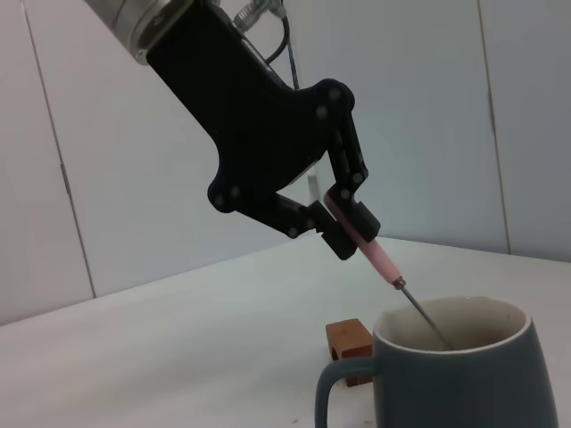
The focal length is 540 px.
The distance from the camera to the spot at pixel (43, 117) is 78.1 cm.
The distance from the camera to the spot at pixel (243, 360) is 49.3 cm.
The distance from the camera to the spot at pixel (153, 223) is 86.7 cm.
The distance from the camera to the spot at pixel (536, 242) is 65.8 cm.
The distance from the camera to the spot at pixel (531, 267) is 62.2 cm.
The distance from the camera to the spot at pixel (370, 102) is 86.1 cm.
